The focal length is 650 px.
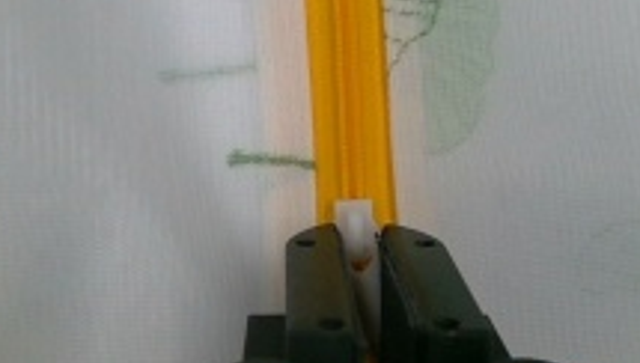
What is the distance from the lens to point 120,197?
115 millimetres

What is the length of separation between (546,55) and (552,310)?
4.9 cm

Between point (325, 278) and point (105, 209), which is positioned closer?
point (325, 278)

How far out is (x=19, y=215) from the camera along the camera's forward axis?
0.370ft

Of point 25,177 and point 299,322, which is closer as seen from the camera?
point 299,322

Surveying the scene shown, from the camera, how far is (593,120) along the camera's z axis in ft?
0.419

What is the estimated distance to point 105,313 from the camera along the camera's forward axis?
0.113 metres

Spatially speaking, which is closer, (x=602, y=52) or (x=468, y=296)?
(x=468, y=296)

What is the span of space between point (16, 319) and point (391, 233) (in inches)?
2.71

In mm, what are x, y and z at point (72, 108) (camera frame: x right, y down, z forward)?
(-44, -13, 115)

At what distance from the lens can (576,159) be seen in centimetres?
12.7

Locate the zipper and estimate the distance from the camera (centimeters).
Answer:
(346, 25), 11.0 centimeters

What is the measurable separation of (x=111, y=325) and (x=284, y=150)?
45 mm

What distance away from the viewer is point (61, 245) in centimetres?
11.3

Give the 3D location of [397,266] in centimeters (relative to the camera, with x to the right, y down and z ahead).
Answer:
(1.0, 1.1, 8.4)

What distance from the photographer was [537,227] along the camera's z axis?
12.5 centimetres

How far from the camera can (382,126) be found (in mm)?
104

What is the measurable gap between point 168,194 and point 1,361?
0.042 meters
